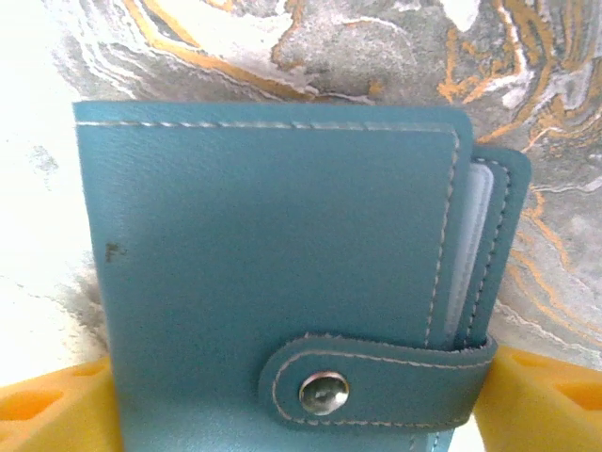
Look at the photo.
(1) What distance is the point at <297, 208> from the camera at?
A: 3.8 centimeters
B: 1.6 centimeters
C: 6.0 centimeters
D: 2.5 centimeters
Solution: C
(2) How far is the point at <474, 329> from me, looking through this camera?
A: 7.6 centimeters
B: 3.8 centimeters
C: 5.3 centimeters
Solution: A
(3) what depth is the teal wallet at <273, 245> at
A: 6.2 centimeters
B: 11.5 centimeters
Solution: A
